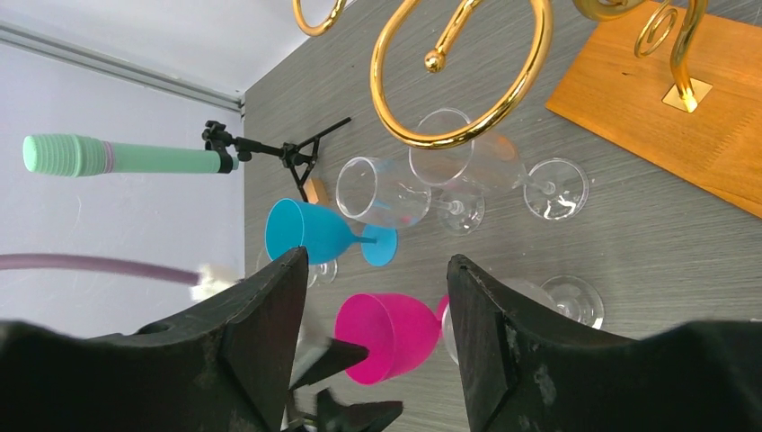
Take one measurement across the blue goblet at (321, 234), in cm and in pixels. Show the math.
Real size ≈ 18.4 cm
Endpoints: (265, 226), (396, 246)
Size in the image = √((396 − 265)² + (246 − 226)²) = 133 px
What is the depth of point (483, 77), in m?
0.485
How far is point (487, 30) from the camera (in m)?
0.488
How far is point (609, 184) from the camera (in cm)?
37.5
